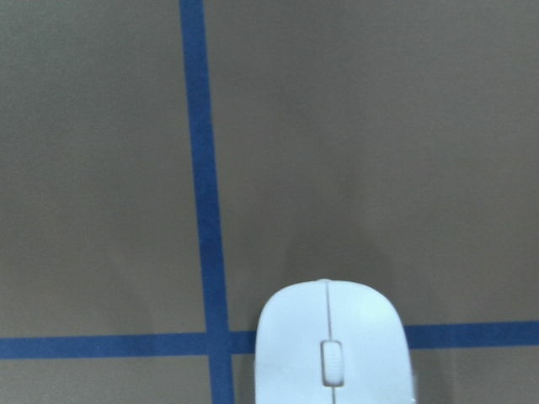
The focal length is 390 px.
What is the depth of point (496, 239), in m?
0.155
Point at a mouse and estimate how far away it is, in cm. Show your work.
Pixel: (332, 345)
Opposite edges: (255, 341), (406, 341)
Size in pixels = 406 - 255 = 151 px
Physical size ≈ 5.3 cm
Depth = focal length * physical size / size in pixels = 390 * 5.3 / 151 = 13.7 cm
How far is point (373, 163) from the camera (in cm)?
15.7
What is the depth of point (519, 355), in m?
0.156
